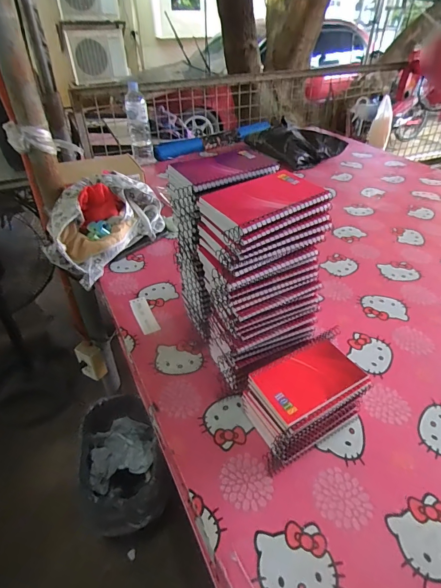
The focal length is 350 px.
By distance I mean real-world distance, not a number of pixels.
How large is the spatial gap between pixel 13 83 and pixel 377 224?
89.8 cm

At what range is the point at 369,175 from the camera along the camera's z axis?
1.211 metres

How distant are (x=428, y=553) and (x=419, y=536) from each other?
1.6 cm

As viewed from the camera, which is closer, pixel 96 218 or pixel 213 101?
pixel 96 218

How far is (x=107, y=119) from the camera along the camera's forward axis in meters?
1.417

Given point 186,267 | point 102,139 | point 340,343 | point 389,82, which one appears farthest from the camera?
point 389,82

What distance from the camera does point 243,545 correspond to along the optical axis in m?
0.384

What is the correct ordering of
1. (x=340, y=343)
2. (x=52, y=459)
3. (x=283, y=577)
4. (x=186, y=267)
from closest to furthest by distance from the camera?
(x=283, y=577)
(x=186, y=267)
(x=340, y=343)
(x=52, y=459)

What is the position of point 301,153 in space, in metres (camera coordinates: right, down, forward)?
(0.290, -0.501, 1.255)

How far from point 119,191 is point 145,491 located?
0.753 meters

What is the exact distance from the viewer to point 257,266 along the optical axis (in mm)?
405

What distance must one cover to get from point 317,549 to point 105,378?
103.1cm

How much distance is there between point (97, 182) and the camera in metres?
0.852

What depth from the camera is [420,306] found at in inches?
26.71

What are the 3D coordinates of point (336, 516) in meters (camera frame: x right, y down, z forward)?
(0.132, 0.255, 0.404)

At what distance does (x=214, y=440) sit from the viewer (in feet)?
1.570

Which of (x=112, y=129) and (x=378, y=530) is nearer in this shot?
(x=378, y=530)

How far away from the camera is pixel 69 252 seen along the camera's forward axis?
782 millimetres

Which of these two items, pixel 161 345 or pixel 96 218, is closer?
pixel 161 345

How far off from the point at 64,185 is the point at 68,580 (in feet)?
3.658

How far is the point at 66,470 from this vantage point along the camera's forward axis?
4.167ft

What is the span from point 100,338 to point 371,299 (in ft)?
2.720

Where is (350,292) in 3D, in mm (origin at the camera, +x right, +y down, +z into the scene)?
(263, -3, 714)
